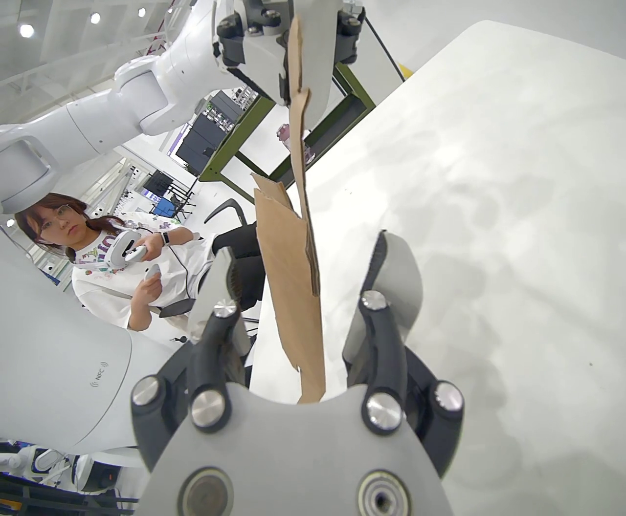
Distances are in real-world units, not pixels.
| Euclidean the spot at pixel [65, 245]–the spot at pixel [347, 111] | 122 cm |
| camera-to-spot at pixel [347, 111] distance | 104 cm |
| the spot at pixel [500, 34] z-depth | 34 cm |
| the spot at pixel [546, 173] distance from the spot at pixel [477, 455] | 25 cm |
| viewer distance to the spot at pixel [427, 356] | 21 cm |
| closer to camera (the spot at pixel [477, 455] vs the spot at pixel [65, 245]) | the spot at pixel [477, 455] |
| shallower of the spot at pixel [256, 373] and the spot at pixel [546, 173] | the spot at pixel [546, 173] |
